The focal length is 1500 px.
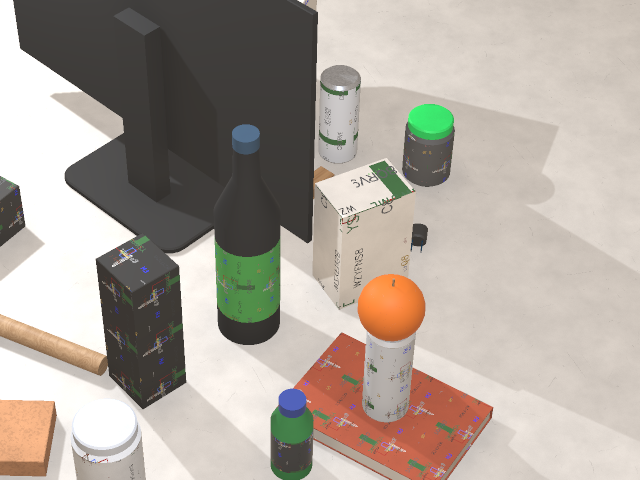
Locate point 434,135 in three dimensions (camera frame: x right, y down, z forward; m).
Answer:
(0.148, -0.135, 1.944)

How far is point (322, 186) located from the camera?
1775 mm

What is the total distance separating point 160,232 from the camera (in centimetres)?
192.4

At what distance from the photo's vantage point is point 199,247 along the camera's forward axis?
1921 mm

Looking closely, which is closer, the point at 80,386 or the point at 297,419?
the point at 297,419

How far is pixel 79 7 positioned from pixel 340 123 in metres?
0.370

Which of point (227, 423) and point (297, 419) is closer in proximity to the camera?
point (297, 419)

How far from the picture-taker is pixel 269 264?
1.722 metres

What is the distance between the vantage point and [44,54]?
79.82 inches

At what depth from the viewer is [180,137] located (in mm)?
1889

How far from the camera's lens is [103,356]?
1.753 m

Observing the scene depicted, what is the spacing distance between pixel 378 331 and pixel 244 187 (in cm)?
22.6

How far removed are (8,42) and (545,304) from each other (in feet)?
2.952

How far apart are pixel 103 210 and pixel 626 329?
684 millimetres

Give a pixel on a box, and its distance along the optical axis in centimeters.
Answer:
[361, 229], 176.8 centimeters

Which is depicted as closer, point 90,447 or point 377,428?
point 90,447

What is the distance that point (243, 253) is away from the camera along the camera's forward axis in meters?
1.695

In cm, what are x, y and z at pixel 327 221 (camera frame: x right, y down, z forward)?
(0.9, -2.2, 178.4)
